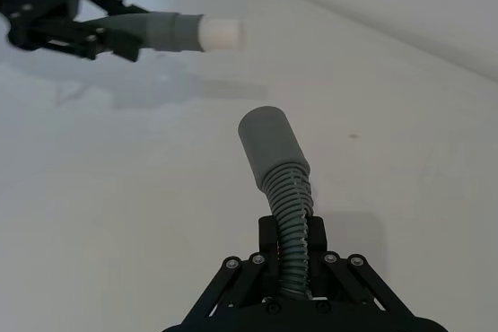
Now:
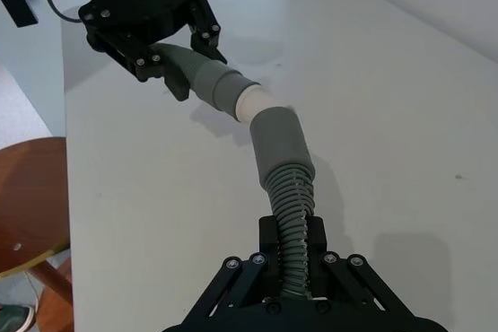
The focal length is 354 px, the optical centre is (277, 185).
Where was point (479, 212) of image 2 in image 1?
[375, 164]
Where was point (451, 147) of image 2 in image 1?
[342, 109]
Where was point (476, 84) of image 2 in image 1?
[357, 49]
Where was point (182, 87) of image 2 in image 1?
moved
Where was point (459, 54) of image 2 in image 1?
[338, 23]
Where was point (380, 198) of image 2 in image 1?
hidden
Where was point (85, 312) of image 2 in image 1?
out of view
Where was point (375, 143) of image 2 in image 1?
hidden
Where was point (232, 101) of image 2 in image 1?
moved
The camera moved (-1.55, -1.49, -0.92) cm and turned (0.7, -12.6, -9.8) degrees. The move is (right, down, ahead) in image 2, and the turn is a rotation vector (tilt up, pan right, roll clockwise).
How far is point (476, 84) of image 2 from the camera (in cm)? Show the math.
In image 1: (357, 49)
Lens distortion: small
Corrected for the turn = (357, 49) rotated by (-0.7, 12.6, 9.8) degrees = (468, 66)
Shift in y = 66 − 84 = -18 px
Pixels from centre = 66 − 185 = -119 px
Depth = (focal length × move down − pixels from centre × move ahead) / shift = (354 × (-1.49) − (-119) × (-0.92)) / (-18) = (-527.46 − 109.48) / (-18) = -636.94 / (-18) = 35.4 cm
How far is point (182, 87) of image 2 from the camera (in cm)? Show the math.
In image 1: it moved, so can't triangulate
Estimated depth ≈ 22.1 cm
